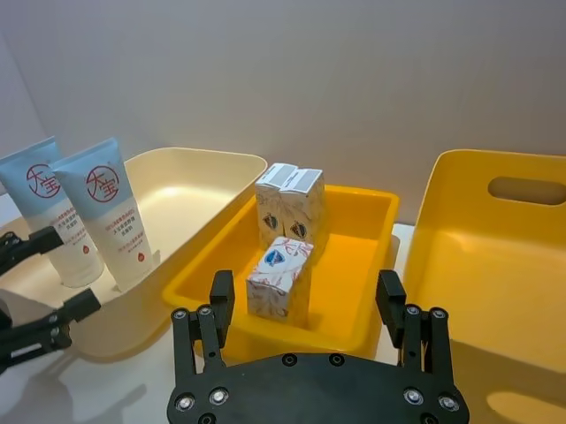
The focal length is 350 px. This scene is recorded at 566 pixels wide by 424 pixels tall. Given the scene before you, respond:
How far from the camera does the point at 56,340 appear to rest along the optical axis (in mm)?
215

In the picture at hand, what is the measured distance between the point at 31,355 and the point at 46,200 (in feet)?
0.706

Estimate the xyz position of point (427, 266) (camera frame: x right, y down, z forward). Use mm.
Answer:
(172, 65, 417)

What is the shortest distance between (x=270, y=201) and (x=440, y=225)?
0.231 metres

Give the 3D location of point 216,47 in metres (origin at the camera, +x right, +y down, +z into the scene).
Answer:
(-0.096, -0.233, 0.487)

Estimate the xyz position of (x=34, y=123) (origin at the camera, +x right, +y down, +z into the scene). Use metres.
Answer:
(-0.548, -0.196, 0.755)

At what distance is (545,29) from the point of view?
33.1 cm

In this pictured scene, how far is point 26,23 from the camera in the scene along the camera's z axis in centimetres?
62.6

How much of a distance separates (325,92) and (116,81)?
38.3cm

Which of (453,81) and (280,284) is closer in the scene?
(280,284)

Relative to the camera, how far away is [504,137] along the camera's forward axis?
1.283 feet

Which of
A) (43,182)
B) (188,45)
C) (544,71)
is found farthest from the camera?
(188,45)

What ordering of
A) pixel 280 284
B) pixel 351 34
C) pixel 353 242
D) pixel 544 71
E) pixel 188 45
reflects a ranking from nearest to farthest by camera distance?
pixel 280 284 < pixel 544 71 < pixel 351 34 < pixel 353 242 < pixel 188 45

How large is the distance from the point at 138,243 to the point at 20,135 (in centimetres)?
56.5

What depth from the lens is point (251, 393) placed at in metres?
0.110

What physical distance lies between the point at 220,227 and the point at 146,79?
326mm

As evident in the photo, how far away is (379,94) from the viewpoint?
0.425 metres

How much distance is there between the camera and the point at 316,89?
457 millimetres

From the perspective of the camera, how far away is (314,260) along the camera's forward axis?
0.422 m

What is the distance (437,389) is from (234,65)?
47.7cm

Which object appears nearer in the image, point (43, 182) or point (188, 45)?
point (43, 182)

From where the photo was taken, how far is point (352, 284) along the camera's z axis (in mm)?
395

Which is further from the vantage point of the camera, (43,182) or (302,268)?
(43,182)
